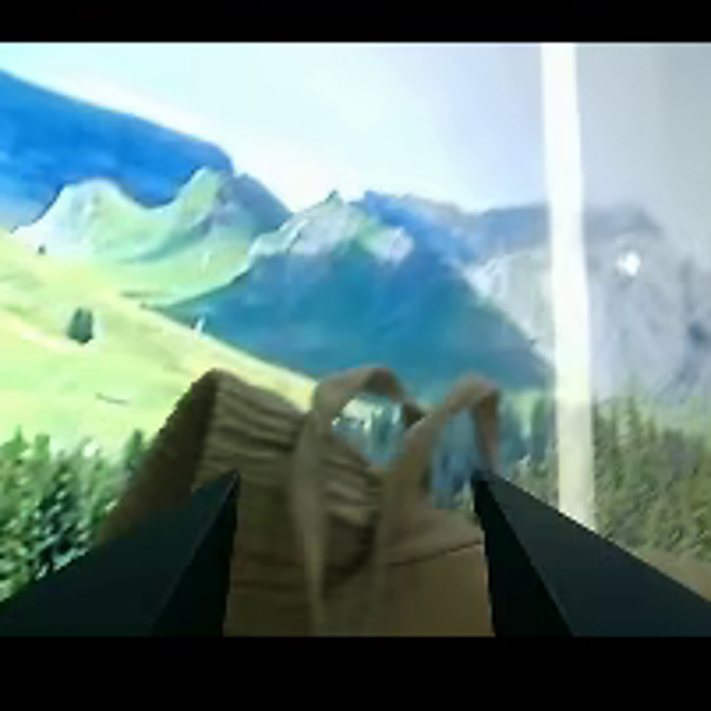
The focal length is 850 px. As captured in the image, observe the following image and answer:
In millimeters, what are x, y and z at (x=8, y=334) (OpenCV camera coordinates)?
(-111, -7, 269)

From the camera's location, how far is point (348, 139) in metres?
0.361

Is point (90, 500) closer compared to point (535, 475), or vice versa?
point (90, 500)

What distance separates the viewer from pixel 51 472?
0.870 feet

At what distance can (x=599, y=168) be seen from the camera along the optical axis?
0.442m

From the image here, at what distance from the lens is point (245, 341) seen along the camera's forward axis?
0.312 metres

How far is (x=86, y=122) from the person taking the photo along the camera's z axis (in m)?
0.301

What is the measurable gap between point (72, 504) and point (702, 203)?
0.378 m

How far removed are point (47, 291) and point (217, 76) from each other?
0.116 meters

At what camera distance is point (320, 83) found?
0.362 m

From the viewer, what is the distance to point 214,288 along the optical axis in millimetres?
310

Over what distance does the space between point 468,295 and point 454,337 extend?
0.073 ft

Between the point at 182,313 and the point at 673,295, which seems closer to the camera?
the point at 182,313

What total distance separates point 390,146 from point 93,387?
17.2 cm

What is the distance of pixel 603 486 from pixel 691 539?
0.061m

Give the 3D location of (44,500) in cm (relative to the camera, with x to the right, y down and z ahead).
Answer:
(-9.7, 4.5, 26.2)

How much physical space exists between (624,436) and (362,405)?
0.142m

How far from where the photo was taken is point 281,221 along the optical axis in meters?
0.333

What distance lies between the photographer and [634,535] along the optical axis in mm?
391

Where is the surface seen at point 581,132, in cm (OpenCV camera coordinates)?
(11.7, -11.6, 44.4)
